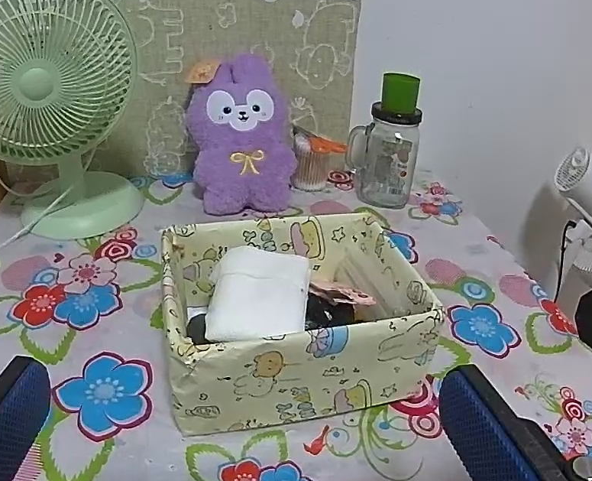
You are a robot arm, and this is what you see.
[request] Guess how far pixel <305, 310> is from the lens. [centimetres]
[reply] Around 35.0 centimetres.
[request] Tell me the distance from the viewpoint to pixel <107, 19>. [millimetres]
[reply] Around 410 millimetres.
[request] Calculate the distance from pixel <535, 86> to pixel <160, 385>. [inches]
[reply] Around 32.0 inches.
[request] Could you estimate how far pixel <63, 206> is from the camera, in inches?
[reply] Around 22.2 inches.
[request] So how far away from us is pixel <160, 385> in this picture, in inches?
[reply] Around 14.4 inches.
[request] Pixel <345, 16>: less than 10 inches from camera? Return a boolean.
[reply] False
